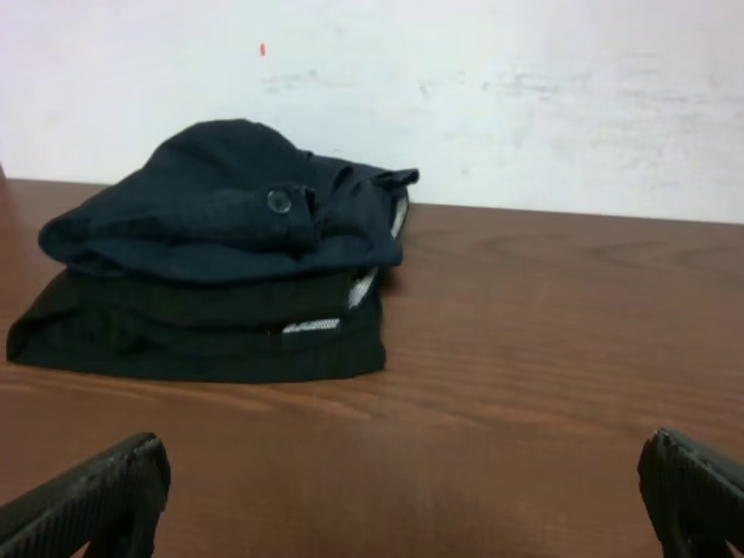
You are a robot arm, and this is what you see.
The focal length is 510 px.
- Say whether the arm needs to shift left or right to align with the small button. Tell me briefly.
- To bring the tool in line with the small button, nudge it left.
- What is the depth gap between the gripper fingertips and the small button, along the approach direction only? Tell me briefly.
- To be level with the small button, the gripper must still advance 28.2 centimetres.
